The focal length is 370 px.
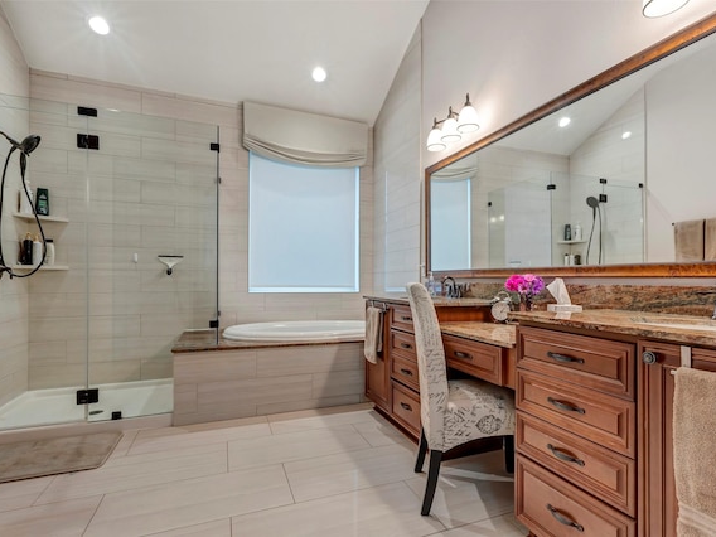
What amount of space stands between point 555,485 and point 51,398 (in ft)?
11.5

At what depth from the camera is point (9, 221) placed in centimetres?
283

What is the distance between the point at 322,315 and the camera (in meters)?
4.08

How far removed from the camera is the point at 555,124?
2.01 m

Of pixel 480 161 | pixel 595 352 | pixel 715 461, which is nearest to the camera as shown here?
pixel 715 461

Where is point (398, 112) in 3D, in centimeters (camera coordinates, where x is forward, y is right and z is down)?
(373, 42, -158)

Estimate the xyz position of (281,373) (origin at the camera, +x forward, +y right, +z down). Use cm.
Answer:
(283, -58, 80)

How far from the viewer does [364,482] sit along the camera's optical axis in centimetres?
185

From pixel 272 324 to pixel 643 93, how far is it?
10.9ft

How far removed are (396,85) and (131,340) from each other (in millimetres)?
3523

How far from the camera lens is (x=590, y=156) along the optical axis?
1.80 m

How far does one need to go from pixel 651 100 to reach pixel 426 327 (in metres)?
1.36

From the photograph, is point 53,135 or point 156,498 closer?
point 156,498

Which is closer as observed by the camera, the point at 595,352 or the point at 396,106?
the point at 595,352

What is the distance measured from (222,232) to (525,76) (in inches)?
117

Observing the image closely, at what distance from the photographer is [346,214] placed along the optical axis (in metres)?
4.25

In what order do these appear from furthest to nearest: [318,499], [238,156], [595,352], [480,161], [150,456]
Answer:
1. [238,156]
2. [480,161]
3. [150,456]
4. [318,499]
5. [595,352]

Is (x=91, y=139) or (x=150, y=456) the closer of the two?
(x=150, y=456)

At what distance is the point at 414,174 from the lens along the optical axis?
3444mm

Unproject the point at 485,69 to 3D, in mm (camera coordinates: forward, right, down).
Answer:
(2535, 893, -1380)

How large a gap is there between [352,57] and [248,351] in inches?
113

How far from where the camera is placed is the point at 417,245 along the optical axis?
3369 mm

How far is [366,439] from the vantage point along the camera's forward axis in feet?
7.71
